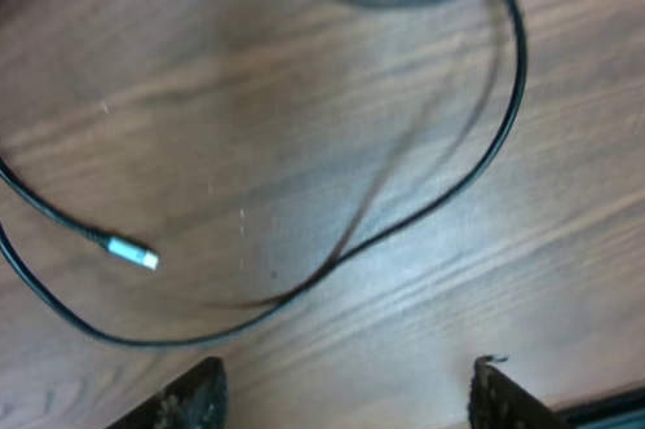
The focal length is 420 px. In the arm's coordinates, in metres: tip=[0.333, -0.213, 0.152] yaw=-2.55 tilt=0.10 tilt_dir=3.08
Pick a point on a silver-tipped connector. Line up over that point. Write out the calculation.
Silver-tipped connector: pixel (122, 247)
Spot straight below the gripper: (330, 152)
Offset right in the image ~ -0.125 m
Offset up in the image ~ -0.056 m
Image right, in the arm's axes = (cos(yaw), sin(yaw)) = (cos(-2.55), sin(-2.55)) = (-0.830, -0.558)
Image up, in the arm's axes = (-sin(yaw), cos(yaw)) = (0.558, -0.830)
Move = offset right * image right + offset up * image up = -0.125 * (-0.830, -0.558) + (-0.056) * (0.558, -0.830) = (0.073, 0.116) m
New position = tip + move = (0.333, -0.213) + (0.073, 0.116) = (0.406, -0.097) m
Length of the move = sqrt(0.073**2 + 0.116**2) = 0.137 m
Lined up before moving (within 0.02 m)? 0.137 >= 0.02, so no
